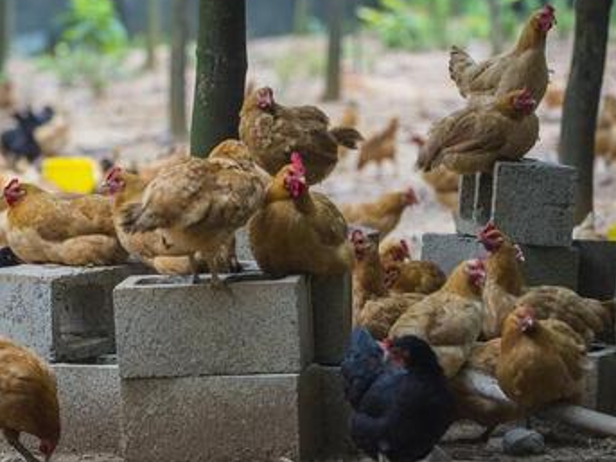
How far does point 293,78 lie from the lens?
2785cm

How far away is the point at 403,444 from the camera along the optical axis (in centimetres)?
731

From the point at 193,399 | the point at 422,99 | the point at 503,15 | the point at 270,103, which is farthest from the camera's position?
the point at 503,15

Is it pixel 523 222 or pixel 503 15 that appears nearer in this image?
pixel 523 222

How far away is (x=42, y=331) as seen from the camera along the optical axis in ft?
29.1

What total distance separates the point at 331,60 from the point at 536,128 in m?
15.0

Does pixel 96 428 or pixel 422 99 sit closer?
pixel 96 428

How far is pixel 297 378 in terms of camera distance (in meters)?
8.04

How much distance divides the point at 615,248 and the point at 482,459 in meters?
2.00

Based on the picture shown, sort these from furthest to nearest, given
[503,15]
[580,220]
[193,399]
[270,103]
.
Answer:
[503,15], [580,220], [270,103], [193,399]

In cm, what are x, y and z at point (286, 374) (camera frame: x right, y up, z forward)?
(-10, -69, 805)

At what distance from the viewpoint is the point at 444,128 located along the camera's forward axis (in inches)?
391

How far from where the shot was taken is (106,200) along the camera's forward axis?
961cm

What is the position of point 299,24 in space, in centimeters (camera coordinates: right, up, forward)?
(-18, 413, 3366)

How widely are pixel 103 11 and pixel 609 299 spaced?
22.5m

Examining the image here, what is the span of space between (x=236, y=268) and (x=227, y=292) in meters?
0.54

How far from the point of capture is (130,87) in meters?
30.2

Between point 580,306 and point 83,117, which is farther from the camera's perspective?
point 83,117

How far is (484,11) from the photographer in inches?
1477

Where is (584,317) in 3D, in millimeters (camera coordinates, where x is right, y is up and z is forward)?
(1477, -460, 8937)

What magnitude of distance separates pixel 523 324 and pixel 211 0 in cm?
312

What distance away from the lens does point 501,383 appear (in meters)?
8.14

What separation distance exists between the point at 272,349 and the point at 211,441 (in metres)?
0.56
